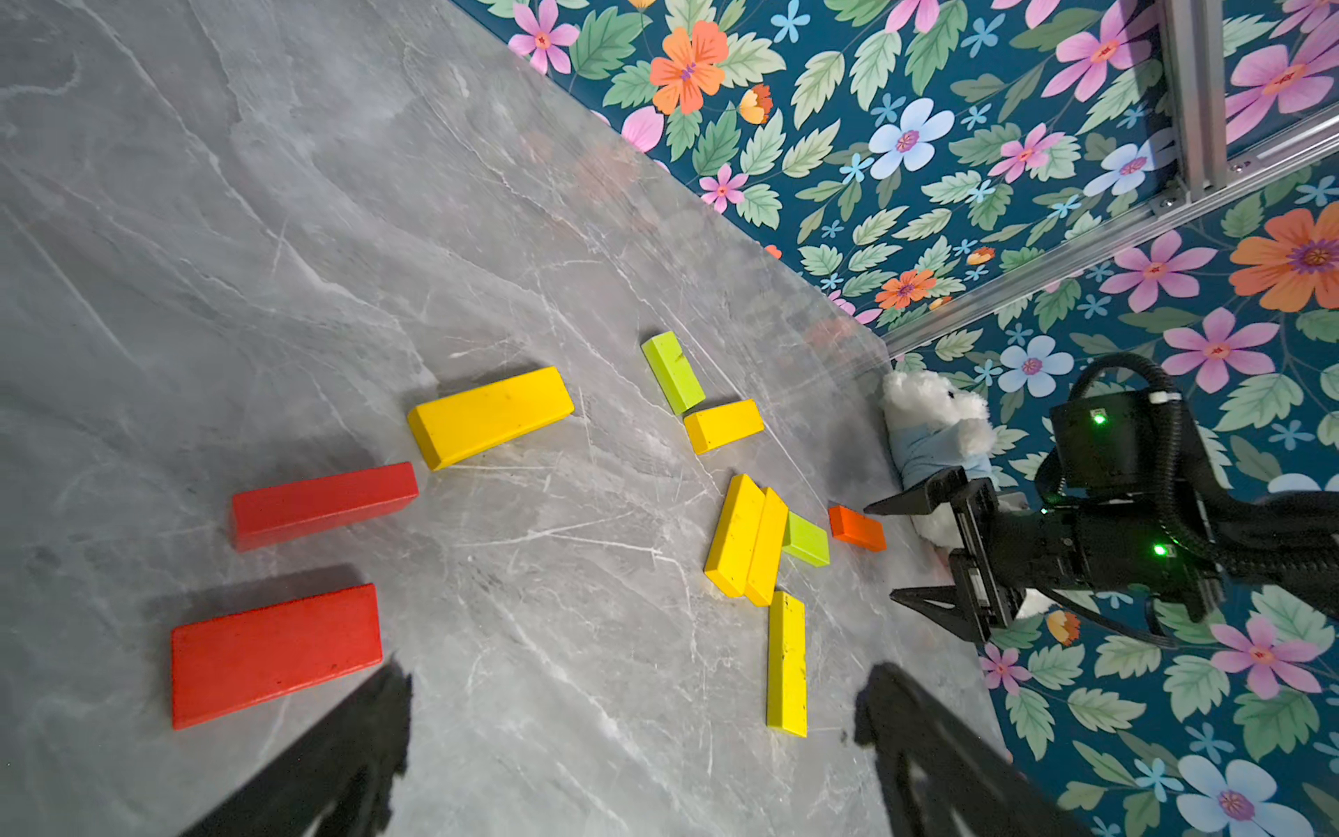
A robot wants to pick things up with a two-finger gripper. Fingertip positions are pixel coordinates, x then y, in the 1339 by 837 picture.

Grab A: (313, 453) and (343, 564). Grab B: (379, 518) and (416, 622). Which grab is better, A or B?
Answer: A

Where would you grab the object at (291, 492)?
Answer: [[314, 463], [334, 555]]

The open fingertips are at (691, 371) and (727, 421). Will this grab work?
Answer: No

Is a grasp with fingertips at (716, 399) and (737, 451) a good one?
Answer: Yes

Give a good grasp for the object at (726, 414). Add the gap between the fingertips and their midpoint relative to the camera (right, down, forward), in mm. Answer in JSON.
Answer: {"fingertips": [[713, 398], [735, 454]], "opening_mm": 50, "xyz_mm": [68, 4, 412]}

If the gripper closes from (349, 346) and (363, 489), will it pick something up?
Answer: No

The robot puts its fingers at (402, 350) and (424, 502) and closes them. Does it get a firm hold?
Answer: No

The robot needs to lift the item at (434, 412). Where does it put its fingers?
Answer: [[476, 374], [517, 461]]

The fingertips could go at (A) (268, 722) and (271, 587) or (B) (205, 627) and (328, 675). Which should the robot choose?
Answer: A

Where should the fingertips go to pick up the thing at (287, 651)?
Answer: [[280, 574], [289, 728]]

